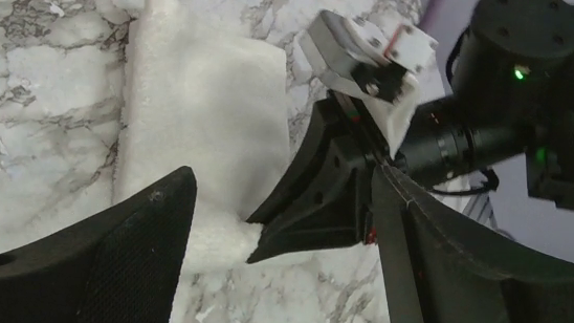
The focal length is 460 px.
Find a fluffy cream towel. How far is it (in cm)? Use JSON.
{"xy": [206, 100], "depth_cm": 33.1}
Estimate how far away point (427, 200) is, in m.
0.11
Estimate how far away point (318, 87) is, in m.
0.49
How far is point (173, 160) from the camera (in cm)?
29.9
